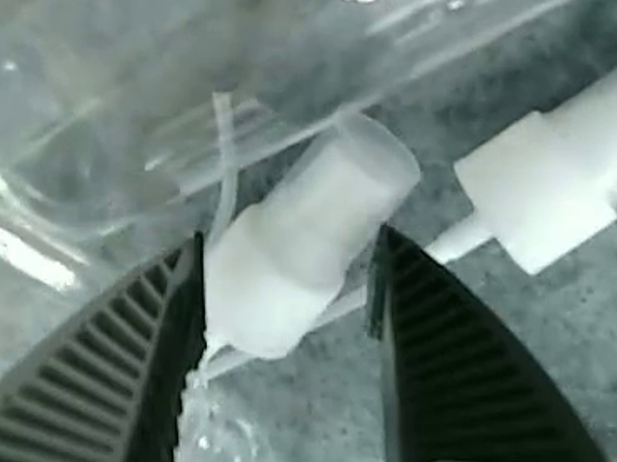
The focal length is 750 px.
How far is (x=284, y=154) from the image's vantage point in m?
0.142

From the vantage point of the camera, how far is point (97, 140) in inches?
5.59

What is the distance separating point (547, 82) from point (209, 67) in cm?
6.1

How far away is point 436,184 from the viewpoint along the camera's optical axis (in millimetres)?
145

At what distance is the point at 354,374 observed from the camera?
0.542 ft

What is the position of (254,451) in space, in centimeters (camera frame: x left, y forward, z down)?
(1.2, 17.5, 5.0)

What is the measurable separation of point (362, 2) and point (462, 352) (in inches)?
2.53

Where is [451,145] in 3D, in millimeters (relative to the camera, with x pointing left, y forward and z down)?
(-27, 141, -16)

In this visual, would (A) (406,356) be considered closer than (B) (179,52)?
Yes

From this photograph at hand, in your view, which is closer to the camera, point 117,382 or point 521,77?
point 117,382

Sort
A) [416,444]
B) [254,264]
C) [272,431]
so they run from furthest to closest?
[272,431]
[254,264]
[416,444]

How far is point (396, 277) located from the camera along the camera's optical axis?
116 millimetres

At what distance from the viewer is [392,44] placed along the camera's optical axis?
0.133 m

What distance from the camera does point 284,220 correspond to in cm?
13.0

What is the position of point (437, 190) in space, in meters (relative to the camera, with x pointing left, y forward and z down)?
(-0.025, 0.146, -0.008)

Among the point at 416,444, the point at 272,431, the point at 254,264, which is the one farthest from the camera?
the point at 272,431

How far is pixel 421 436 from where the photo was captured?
0.090 meters

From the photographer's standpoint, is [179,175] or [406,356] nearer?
[406,356]

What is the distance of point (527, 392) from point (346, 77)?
0.066 meters

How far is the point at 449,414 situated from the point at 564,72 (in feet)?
0.236

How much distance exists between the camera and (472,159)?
0.426 ft
